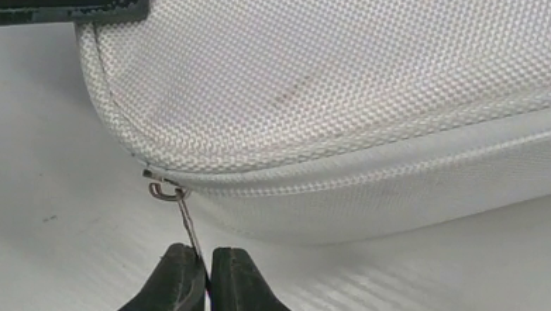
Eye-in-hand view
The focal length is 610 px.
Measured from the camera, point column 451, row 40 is 0.138 m away.
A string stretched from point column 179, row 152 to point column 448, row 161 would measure 0.060 m.
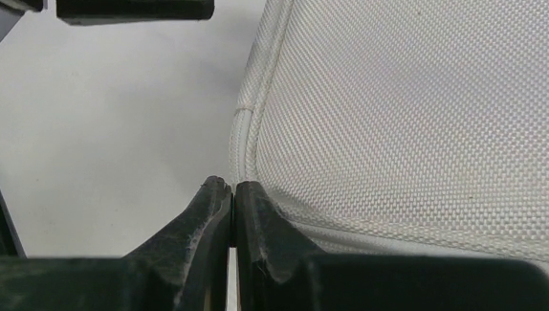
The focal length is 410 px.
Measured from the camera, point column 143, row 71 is 0.368 m away.
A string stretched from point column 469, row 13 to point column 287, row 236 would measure 0.109 m.
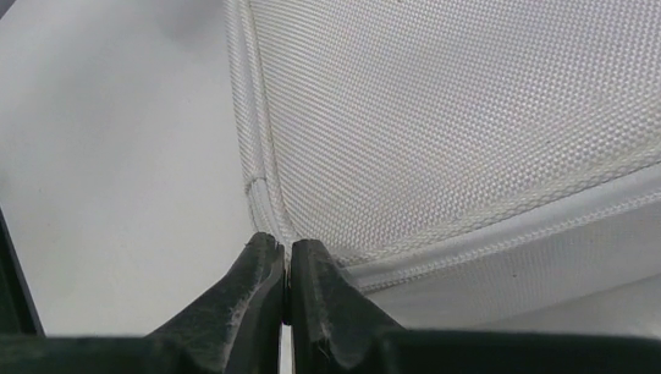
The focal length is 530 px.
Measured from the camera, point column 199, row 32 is 0.385 m away.
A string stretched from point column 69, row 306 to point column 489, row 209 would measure 0.301 m.
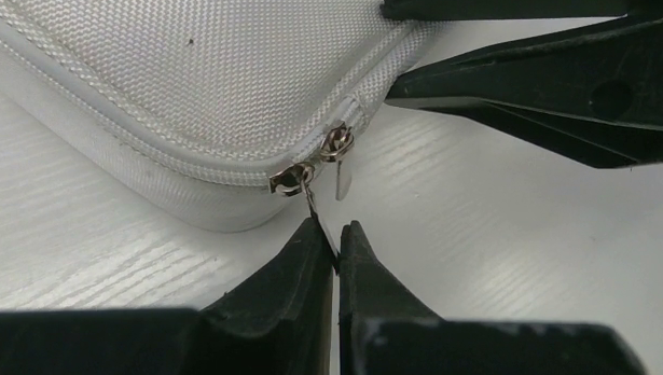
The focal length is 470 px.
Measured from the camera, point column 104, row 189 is 0.193 m away.
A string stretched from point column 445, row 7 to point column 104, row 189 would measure 0.150 m.
